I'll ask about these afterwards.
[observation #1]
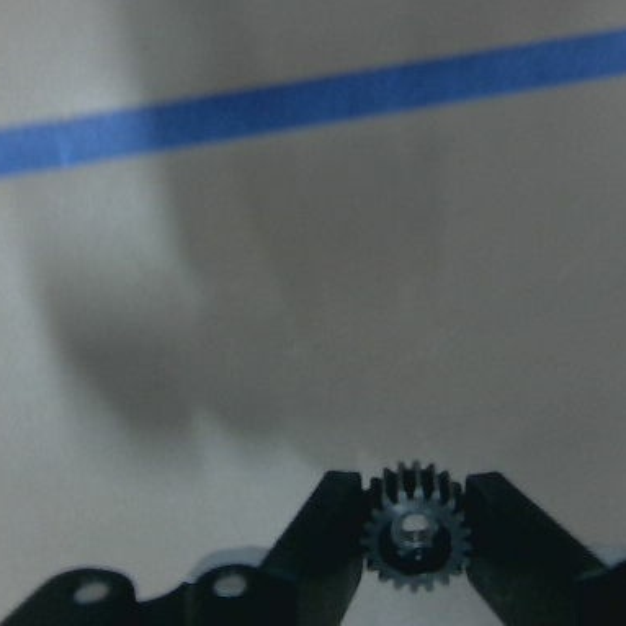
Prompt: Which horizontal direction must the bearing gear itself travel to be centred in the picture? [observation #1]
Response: Left

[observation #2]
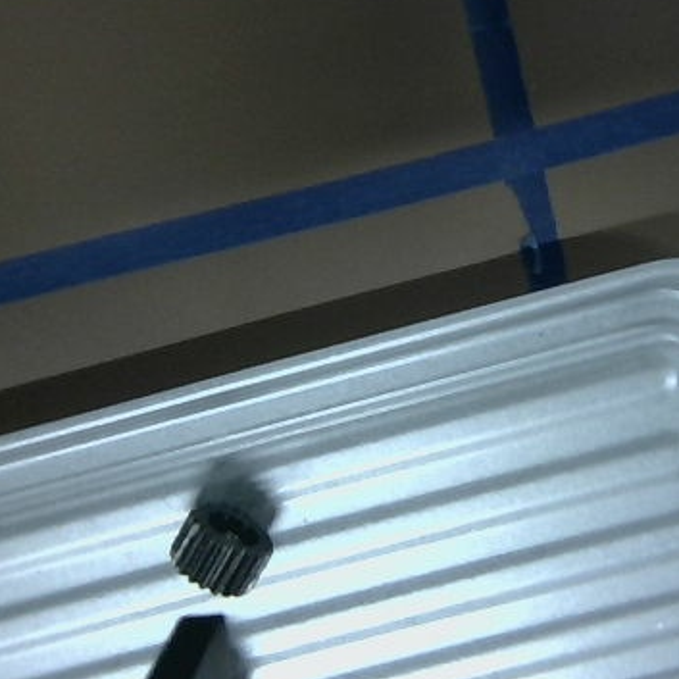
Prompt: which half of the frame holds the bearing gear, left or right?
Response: Left

